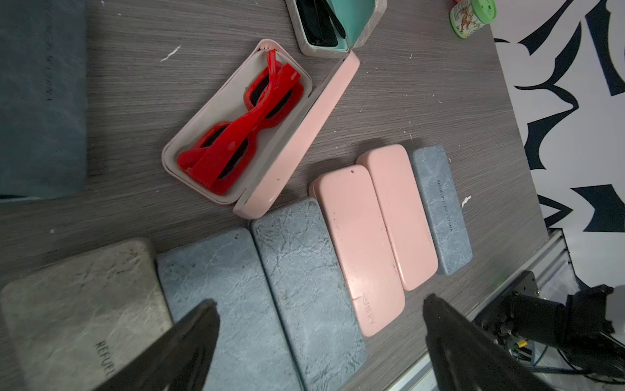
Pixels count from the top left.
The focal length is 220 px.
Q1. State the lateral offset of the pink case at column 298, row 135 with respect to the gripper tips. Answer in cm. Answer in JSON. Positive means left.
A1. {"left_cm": 1.4}

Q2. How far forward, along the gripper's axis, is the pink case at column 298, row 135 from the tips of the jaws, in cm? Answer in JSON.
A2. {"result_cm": 9.3}

